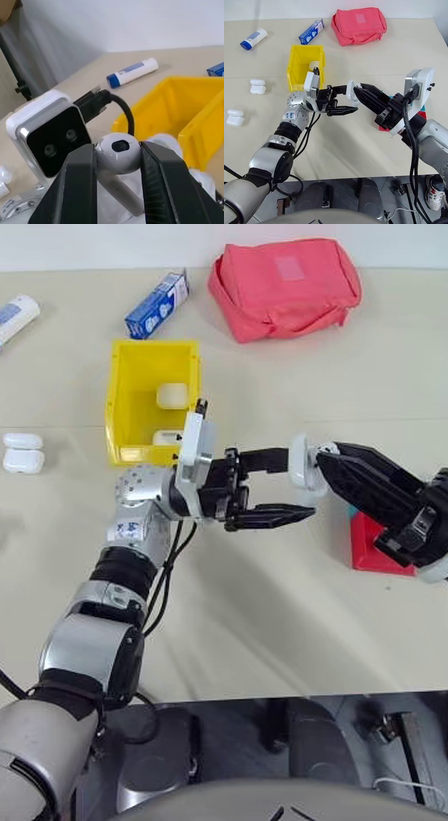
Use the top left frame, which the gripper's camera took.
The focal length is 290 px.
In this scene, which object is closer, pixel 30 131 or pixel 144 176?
pixel 144 176

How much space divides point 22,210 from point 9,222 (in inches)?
0.61

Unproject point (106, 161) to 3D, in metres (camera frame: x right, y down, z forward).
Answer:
(-0.002, 0.016, 0.096)

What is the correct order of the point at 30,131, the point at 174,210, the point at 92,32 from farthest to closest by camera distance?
the point at 92,32
the point at 30,131
the point at 174,210

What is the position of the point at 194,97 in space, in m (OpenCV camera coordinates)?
(0.127, -0.022, 0.456)

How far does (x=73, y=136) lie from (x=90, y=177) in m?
0.128

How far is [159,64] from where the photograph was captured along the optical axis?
752 millimetres

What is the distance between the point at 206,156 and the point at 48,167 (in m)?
0.238

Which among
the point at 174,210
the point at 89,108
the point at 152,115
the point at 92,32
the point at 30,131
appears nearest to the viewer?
the point at 174,210

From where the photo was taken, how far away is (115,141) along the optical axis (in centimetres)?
10.1

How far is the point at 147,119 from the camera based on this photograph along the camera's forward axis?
0.433 metres

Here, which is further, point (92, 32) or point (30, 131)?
point (92, 32)

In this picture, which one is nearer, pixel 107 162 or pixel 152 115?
pixel 107 162

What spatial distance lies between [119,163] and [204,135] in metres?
0.275

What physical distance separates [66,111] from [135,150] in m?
0.098

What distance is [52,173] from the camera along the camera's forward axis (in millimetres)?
190

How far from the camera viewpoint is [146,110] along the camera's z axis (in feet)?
1.415

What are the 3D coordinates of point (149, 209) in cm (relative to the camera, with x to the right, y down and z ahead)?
(1.0, 2.7, 7.8)

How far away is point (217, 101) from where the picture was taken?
1.192 ft

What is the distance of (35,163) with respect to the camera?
0.184 m

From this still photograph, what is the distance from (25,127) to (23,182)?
0.336 m

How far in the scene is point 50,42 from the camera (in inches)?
46.67

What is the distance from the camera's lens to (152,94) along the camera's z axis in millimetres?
439
